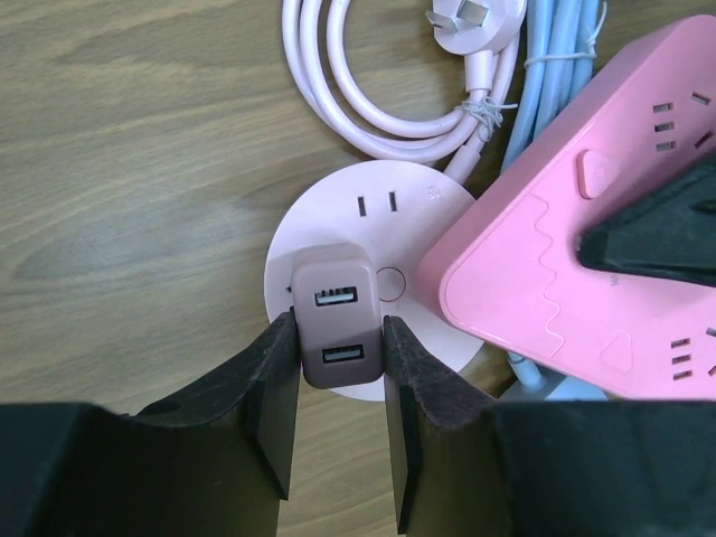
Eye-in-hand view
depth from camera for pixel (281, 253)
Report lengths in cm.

19.0

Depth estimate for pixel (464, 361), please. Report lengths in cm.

20.5

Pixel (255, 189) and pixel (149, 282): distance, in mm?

62

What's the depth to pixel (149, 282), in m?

0.190

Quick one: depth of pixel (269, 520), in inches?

3.6

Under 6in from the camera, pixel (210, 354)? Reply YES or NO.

NO

